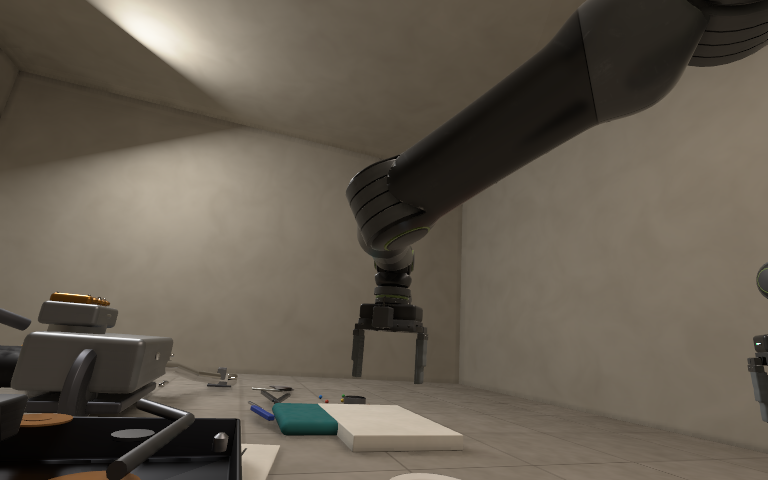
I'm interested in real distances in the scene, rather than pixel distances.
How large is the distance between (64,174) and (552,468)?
456.7cm

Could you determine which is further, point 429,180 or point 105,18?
point 105,18

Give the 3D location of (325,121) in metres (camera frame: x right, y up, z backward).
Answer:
(-0.644, 1.305, -4.189)

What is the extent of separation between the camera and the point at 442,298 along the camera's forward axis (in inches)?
187.97

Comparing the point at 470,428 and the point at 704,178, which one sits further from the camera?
the point at 704,178

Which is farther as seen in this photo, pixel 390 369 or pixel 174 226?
pixel 390 369

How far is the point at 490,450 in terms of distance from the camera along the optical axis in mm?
1551

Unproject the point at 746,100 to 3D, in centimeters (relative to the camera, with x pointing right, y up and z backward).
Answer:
(213.9, 82.3, -224.5)

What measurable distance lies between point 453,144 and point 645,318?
288.1cm

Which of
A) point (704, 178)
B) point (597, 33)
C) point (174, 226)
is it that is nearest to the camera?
point (597, 33)

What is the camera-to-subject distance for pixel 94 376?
4.978ft

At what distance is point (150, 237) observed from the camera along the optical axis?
379.2 cm

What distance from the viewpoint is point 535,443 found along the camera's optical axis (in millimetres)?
1739

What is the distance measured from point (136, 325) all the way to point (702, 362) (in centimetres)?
441.8

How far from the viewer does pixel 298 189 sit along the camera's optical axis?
174.77 inches

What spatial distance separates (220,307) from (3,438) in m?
3.194

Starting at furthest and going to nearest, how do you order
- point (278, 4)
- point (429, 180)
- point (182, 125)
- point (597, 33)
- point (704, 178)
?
point (182, 125) → point (278, 4) → point (704, 178) → point (429, 180) → point (597, 33)

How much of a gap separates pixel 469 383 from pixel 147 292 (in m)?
3.539

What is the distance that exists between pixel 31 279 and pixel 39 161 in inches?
44.34

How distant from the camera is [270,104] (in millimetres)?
3959

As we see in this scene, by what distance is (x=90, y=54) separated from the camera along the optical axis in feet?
11.241

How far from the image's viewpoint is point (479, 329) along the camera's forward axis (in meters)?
4.374

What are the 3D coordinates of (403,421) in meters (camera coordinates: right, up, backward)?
(0.087, -0.814, -1.706)
